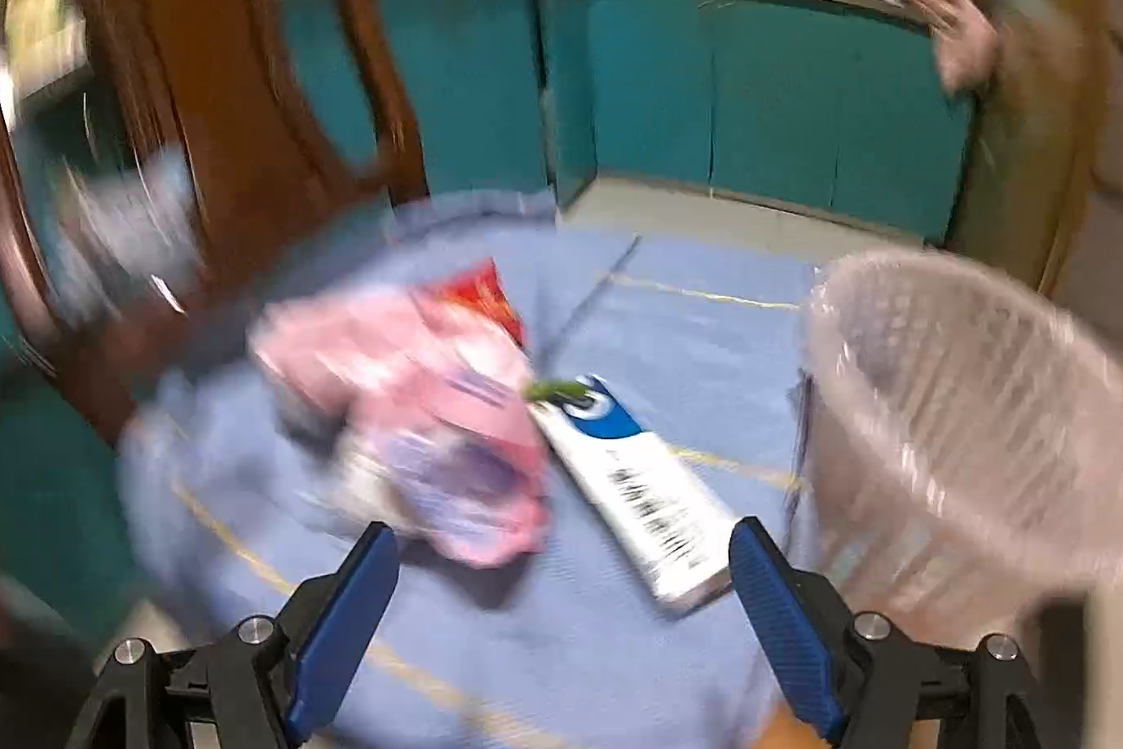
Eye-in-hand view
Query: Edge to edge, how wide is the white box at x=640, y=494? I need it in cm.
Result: Something like 4.4 centimetres.
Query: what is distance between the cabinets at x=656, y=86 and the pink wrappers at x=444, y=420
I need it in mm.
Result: It's about 1601 millimetres.
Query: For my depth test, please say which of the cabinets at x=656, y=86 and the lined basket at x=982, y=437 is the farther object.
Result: It would be the cabinets.
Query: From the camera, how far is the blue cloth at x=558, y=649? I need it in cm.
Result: About 18.0 centimetres.
